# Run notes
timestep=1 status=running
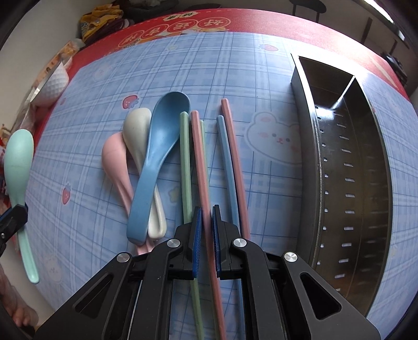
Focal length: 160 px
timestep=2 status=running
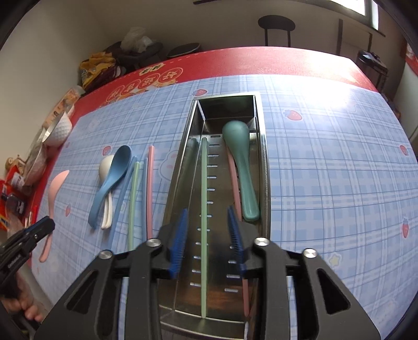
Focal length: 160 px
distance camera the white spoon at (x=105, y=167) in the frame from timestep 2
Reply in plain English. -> That's 236 millimeters.
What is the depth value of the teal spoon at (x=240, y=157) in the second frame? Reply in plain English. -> I'd say 187 millimeters.
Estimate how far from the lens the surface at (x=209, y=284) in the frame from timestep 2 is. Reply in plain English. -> 138 millimeters.
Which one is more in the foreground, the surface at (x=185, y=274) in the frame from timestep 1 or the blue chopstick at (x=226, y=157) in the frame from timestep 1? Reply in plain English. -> The surface at (x=185, y=274) in the frame from timestep 1 is in front.
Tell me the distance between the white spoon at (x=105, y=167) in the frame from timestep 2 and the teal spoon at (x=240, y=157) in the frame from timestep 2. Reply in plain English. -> Approximately 217 millimeters.
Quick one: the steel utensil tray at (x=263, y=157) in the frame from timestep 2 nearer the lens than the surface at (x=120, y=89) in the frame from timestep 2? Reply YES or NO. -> YES.
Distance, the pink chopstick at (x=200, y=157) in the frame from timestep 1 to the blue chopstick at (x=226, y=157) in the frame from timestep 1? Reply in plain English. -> 22 millimeters or so.
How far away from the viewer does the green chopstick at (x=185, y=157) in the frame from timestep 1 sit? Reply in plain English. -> About 132 millimeters.
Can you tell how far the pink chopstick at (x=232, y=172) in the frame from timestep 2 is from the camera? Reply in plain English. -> Estimated at 186 millimeters.
